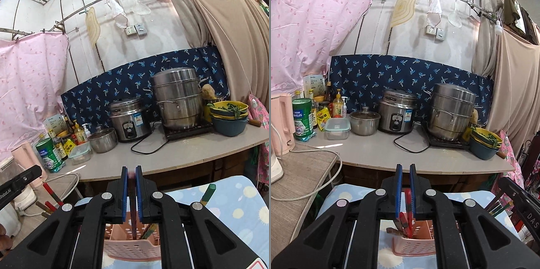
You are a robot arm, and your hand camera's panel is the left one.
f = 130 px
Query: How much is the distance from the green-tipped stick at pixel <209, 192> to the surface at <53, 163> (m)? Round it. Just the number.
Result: 0.83
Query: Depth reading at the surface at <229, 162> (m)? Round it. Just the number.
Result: 0.56
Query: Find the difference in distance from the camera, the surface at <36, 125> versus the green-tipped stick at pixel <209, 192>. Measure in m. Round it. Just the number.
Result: 0.67
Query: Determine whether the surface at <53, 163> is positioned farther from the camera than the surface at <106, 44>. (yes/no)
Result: no
